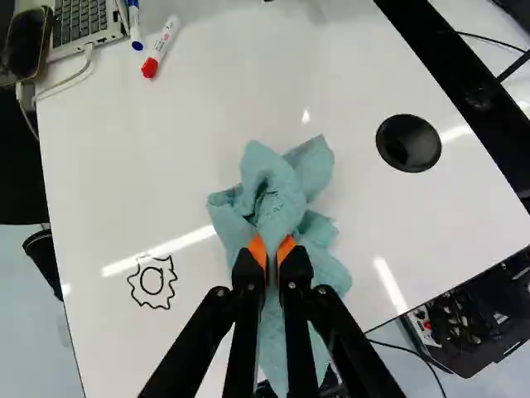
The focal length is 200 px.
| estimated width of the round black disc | 3.6 in |
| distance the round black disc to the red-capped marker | 16.0 in |
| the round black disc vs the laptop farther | the laptop |
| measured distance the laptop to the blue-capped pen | 4.5 in |
